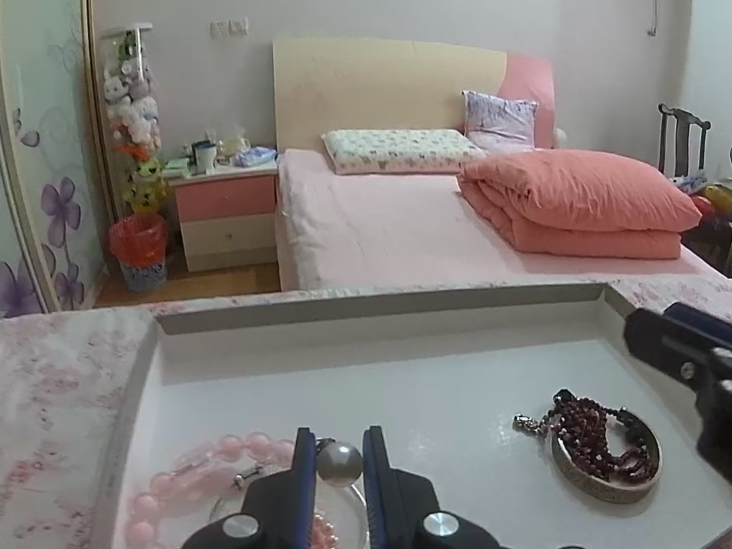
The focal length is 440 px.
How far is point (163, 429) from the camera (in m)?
0.225
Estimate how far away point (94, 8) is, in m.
1.447
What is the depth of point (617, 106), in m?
2.119
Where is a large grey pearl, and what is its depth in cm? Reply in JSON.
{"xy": [339, 464], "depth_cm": 11.8}
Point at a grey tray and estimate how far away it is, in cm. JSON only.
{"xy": [377, 306], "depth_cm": 28.1}
